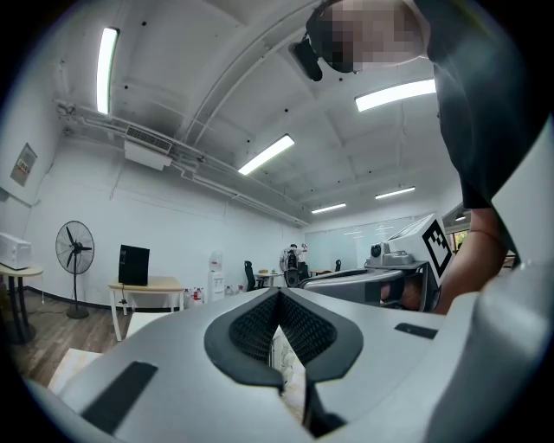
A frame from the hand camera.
The camera sees pixel column 178, row 183 at a depth of 252 cm.
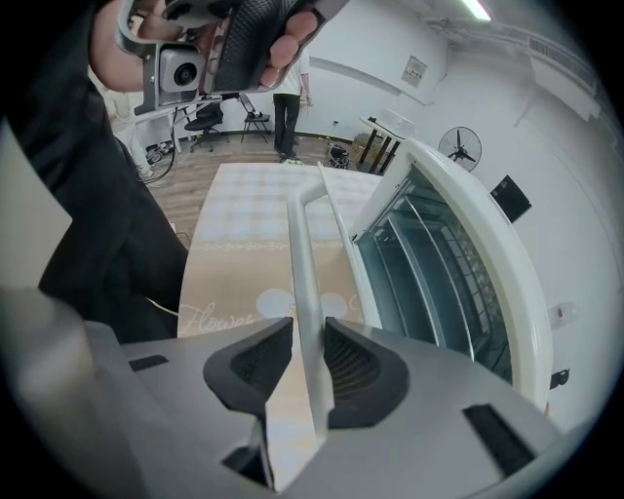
The camera sees pixel column 358, row 120 at a depth of 230 cm.
